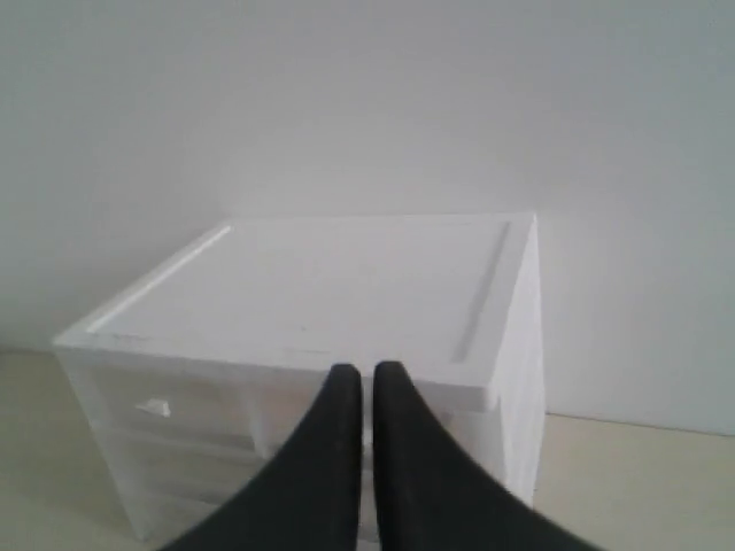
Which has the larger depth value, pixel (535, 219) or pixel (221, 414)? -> Pixel (535, 219)
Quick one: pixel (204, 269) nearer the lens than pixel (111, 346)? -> Nope
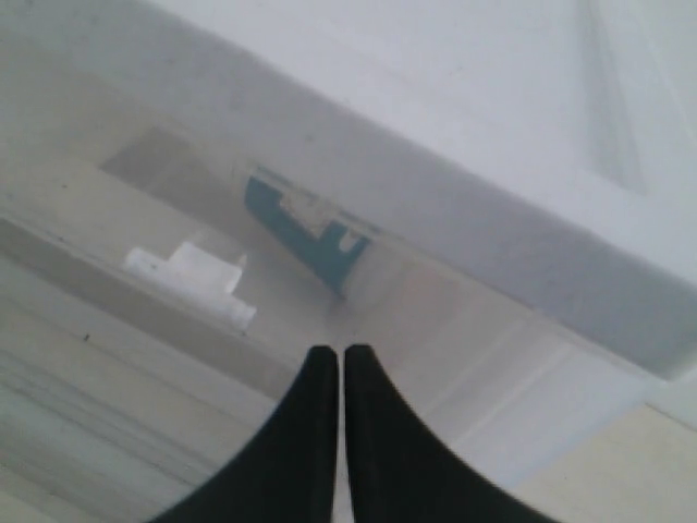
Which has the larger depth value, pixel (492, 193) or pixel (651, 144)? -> Pixel (651, 144)
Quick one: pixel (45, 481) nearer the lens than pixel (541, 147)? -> Nope
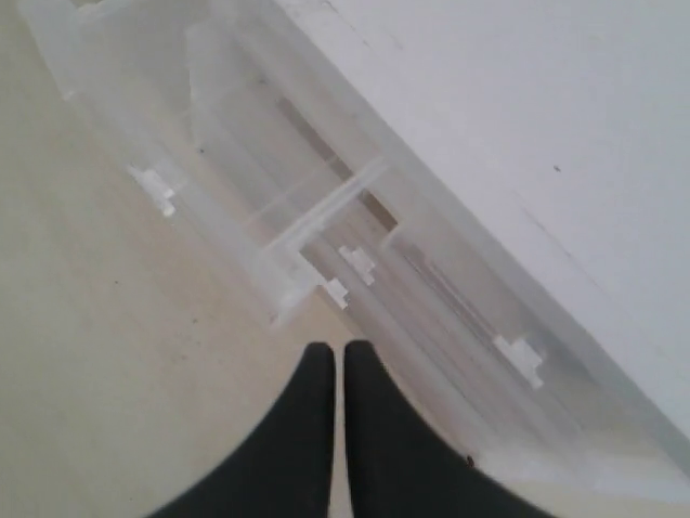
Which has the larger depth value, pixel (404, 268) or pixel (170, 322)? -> Pixel (170, 322)
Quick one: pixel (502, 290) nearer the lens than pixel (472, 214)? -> Nope
